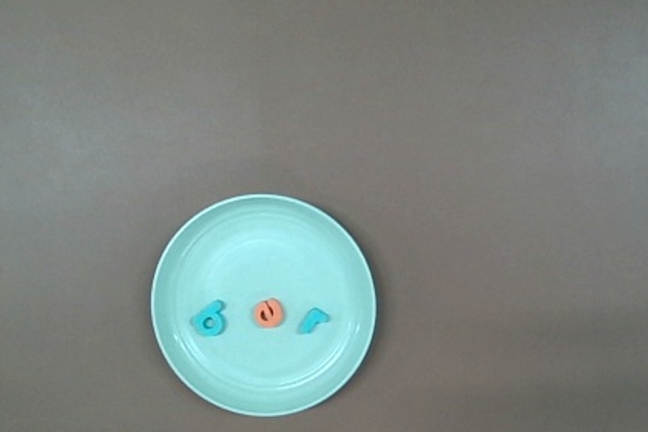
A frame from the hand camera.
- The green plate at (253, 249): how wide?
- 19.9 cm.
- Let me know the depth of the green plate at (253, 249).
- 54.3 cm.
